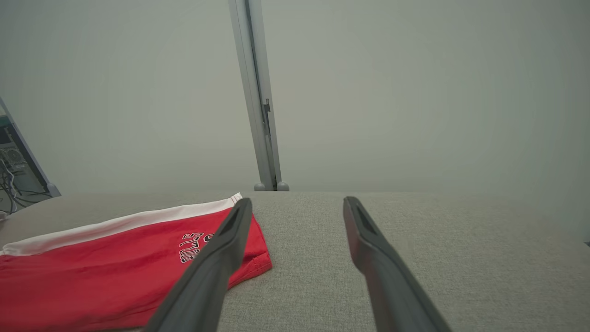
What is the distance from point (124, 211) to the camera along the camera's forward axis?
405 millimetres

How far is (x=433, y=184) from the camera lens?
64.1 centimetres

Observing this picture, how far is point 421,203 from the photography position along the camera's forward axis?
1.201 ft

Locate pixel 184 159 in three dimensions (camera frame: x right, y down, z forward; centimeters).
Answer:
(-36.7, -8.0, 76.2)

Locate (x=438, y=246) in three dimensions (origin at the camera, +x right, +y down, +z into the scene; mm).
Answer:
(174, 75, 272)

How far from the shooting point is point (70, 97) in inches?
28.57

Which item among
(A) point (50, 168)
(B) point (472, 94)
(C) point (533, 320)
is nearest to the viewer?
(C) point (533, 320)

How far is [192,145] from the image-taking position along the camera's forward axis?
0.730m

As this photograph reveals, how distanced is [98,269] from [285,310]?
0.203m

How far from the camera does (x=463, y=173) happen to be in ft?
2.000

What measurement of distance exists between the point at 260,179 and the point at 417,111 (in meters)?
0.487

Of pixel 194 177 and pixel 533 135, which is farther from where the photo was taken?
pixel 194 177

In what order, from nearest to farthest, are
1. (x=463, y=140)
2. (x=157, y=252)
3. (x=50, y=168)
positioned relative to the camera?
(x=157, y=252), (x=463, y=140), (x=50, y=168)

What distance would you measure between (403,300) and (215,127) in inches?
27.99

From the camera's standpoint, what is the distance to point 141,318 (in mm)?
200

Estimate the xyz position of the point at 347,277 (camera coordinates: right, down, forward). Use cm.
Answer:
(5.5, 9.8, 23.7)

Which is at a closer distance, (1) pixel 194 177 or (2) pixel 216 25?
(2) pixel 216 25

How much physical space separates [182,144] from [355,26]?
59.4 centimetres

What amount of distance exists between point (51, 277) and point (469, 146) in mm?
803

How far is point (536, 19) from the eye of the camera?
430 mm

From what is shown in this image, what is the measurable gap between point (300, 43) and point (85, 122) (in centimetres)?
77.5

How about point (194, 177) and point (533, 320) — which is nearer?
point (533, 320)

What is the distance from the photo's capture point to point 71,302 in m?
0.197
